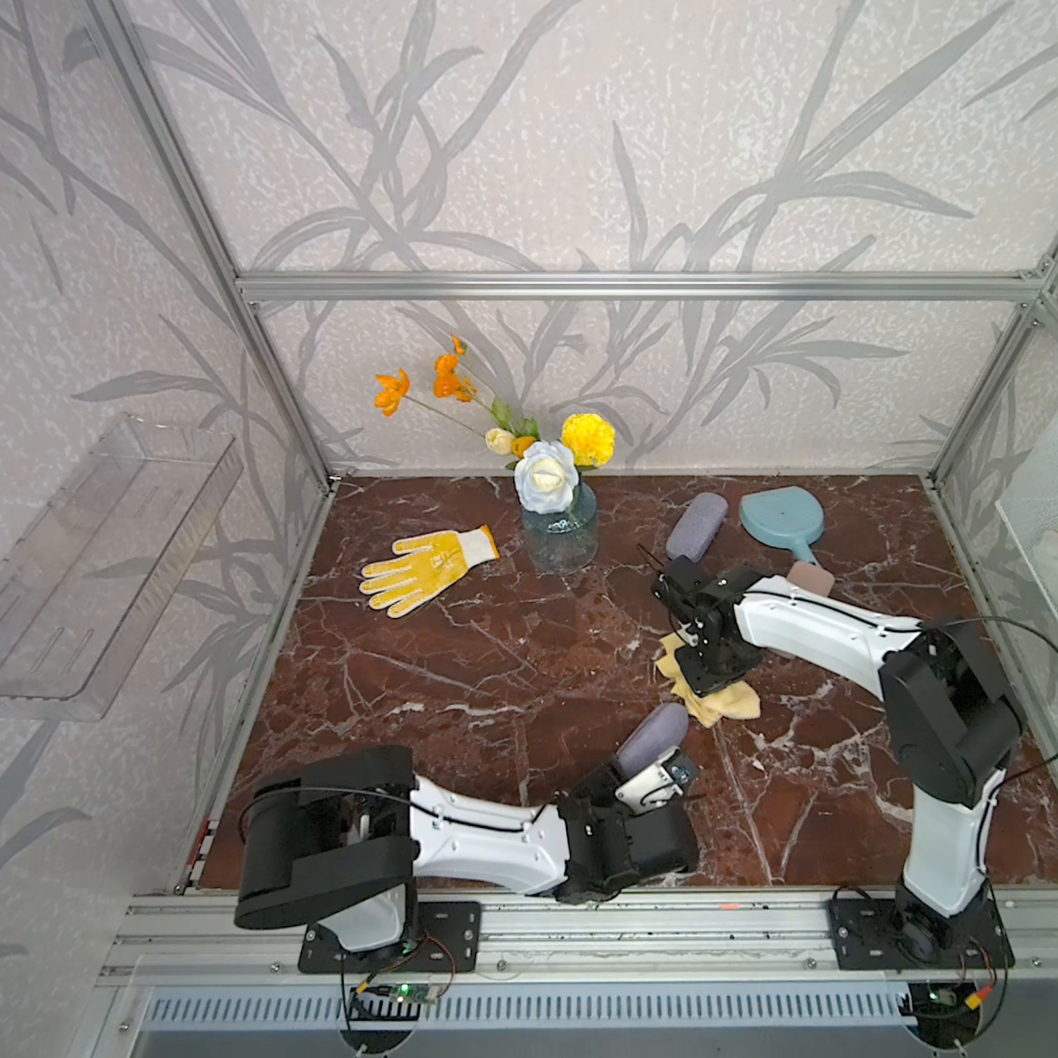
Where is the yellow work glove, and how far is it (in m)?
(422, 565), 1.095 m
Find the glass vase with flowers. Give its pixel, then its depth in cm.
(556, 499), 78.0 cm
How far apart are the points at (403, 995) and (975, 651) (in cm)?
69.1
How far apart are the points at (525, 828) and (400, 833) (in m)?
0.12
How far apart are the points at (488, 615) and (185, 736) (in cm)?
43.8
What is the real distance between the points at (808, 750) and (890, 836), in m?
0.14
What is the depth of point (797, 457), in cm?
126.1
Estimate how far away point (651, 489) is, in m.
1.22
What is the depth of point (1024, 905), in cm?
78.5
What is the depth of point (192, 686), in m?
0.90
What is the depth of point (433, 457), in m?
1.25
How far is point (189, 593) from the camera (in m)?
0.90
